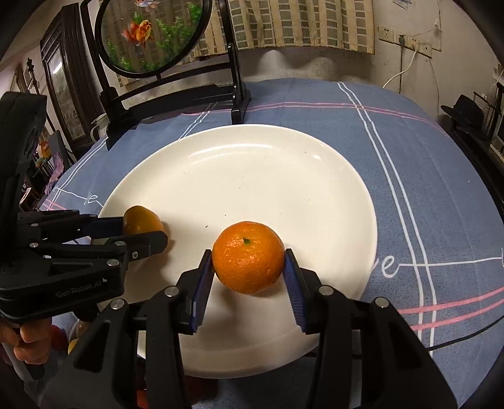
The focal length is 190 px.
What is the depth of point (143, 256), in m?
0.120
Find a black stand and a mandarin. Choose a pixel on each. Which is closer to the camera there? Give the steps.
Black stand: pixel (176, 94), depth ≈ 35.1 cm
Mandarin: pixel (248, 256), depth ≈ 9.8 cm
Comparison: 9.8 < 35.1
Closer: mandarin
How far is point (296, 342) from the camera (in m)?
0.082
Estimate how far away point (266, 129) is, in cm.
21.9
